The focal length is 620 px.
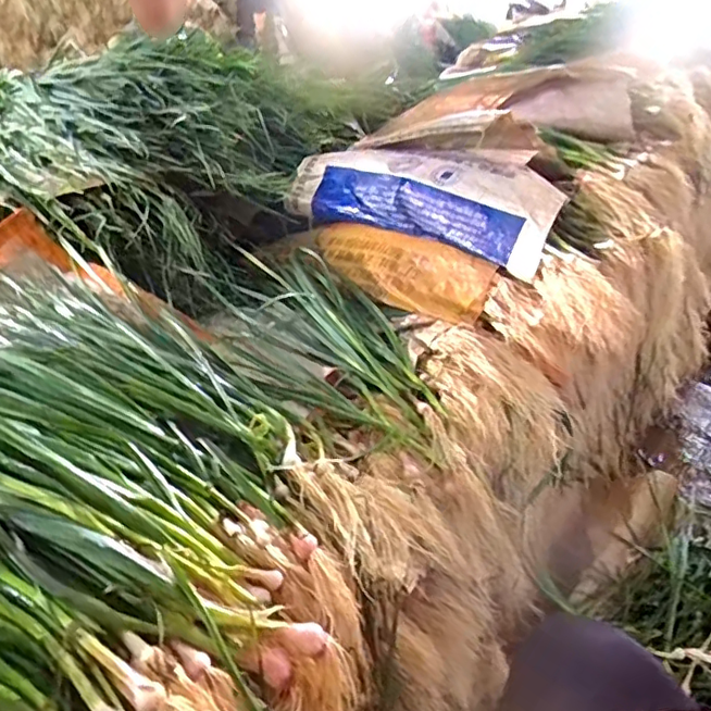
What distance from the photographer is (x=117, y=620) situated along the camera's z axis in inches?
17.16

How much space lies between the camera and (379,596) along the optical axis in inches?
23.06

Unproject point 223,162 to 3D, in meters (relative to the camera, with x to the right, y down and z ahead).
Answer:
(-0.267, -0.390, 1.248)

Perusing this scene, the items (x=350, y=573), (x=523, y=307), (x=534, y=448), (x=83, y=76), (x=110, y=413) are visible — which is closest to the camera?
(x=350, y=573)

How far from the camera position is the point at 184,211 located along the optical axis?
3.686ft

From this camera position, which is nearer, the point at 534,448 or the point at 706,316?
the point at 534,448

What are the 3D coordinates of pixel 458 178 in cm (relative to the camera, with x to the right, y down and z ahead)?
(18.0, -30.9, 108.2)

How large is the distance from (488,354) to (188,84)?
80.4 centimetres

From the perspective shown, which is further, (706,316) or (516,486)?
(706,316)

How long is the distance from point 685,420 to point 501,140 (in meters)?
0.941

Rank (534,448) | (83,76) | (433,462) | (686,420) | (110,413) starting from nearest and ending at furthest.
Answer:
1. (110,413)
2. (433,462)
3. (534,448)
4. (83,76)
5. (686,420)

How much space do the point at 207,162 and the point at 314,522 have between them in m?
0.795

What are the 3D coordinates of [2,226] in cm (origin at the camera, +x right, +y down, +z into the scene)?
(-55.0, -20.1, 96.3)

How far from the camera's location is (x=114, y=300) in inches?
36.44

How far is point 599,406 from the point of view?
3.647 feet

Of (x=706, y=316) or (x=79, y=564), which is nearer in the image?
(x=79, y=564)

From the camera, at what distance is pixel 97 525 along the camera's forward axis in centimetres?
47.6

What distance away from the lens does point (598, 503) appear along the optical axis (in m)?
1.112

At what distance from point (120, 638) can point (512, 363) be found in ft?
2.152

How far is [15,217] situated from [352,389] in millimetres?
603

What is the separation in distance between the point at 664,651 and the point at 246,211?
1.055 m

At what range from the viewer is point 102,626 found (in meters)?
0.434

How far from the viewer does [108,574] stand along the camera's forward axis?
1.472ft
